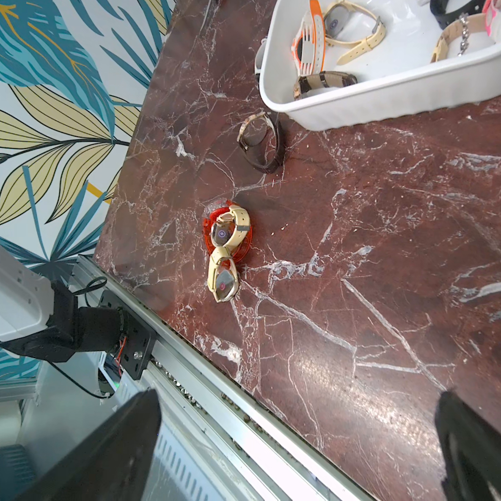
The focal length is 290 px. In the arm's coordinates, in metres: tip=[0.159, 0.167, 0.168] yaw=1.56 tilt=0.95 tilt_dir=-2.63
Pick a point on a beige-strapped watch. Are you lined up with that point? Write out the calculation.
Beige-strapped watch: pixel (337, 15)
Spot straight below the gripper: (410, 371)
Error right in the picture: about -0.032 m
Error up in the picture: about 0.343 m
Picture right, in the arm's axes = (cos(yaw), sin(yaw)) = (cos(1.56), sin(1.56)) = (0.011, 1.000)
Picture up, in the arm's axes = (-sin(yaw), cos(yaw)) = (-1.000, 0.011)
Move = error right * picture right + error up * picture up = -0.032 * (0.011, 1.000) + 0.343 * (-1.000, 0.011) = (-0.343, -0.028) m
Target = tip + move = (0.159, 0.167) + (-0.343, -0.028) = (-0.184, 0.139) m
Distance to move = sqrt((-0.343)^2 + (-0.028)^2) = 0.344 m
Lined up (within 0.02 m)? 0.344 >= 0.02, so no
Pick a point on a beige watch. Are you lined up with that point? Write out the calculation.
Beige watch: pixel (466, 26)
Spot straight below the gripper: (410, 371)
Error right in the picture: about 0.078 m
Error up in the picture: about 0.245 m
Picture right, in the arm's axes = (cos(yaw), sin(yaw)) = (cos(1.56), sin(1.56)) = (0.011, 1.000)
Picture up, in the arm's axes = (-sin(yaw), cos(yaw)) = (-1.000, 0.011)
Move = error right * picture right + error up * picture up = 0.078 * (0.011, 1.000) + 0.245 * (-1.000, 0.011) = (-0.244, 0.081) m
Target = tip + move = (0.159, 0.167) + (-0.244, 0.081) = (-0.085, 0.248) m
Distance to move = sqrt((-0.244)^2 + 0.081^2) = 0.257 m
Lined up (within 0.02 m)? 0.257 >= 0.02, so no
